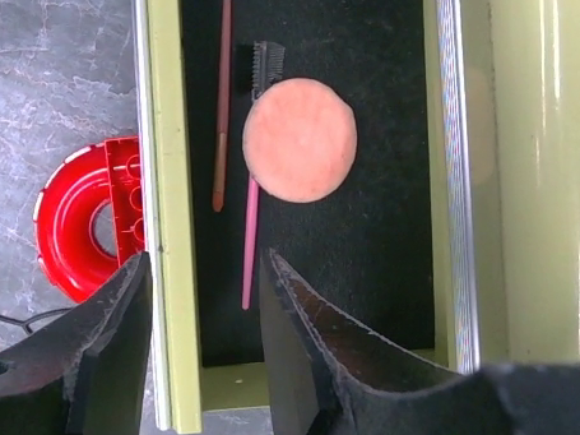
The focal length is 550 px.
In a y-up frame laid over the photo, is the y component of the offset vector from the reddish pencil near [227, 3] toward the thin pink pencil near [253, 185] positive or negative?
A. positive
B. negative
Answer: B.
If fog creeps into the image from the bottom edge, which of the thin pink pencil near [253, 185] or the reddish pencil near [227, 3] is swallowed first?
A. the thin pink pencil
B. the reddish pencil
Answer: A.
